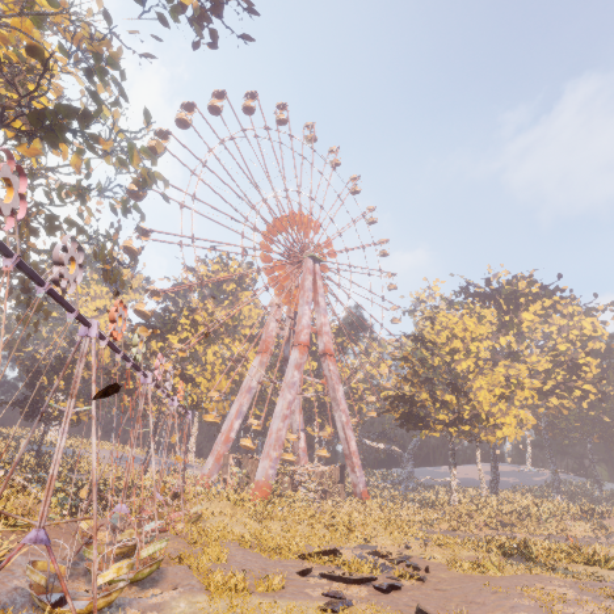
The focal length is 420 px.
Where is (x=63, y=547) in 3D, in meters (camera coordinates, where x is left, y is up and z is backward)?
(9.70, -9.58, -15.96)

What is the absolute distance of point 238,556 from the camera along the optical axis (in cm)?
1589

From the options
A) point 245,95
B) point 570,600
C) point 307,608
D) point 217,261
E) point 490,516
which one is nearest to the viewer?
point 307,608

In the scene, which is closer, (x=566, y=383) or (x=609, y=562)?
(x=609, y=562)

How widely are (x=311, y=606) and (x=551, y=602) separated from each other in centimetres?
700

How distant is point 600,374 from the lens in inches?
2940

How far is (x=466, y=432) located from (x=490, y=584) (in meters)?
34.6

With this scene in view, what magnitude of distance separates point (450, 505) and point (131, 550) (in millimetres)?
34054

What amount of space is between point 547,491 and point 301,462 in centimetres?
5686

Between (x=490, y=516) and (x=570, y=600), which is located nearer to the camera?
(x=570, y=600)

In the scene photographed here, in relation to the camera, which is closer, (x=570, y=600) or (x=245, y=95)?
(x=570, y=600)

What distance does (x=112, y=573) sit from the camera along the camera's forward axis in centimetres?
904

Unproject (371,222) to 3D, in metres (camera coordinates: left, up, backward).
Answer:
(-9.99, 13.32, -67.30)

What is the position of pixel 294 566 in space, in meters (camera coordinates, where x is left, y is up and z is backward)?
(0.51, -9.50, -15.31)

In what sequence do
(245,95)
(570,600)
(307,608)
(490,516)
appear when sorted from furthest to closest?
1. (245,95)
2. (490,516)
3. (570,600)
4. (307,608)

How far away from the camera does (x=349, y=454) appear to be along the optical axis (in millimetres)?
45264

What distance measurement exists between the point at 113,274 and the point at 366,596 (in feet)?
77.6

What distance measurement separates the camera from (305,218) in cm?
5334

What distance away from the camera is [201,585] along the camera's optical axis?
11.7m

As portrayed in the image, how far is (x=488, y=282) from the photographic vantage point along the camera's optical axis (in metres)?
66.0

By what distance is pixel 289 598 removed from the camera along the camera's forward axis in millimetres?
11391

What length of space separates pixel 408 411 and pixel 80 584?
3335cm

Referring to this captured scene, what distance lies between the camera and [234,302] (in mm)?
78206
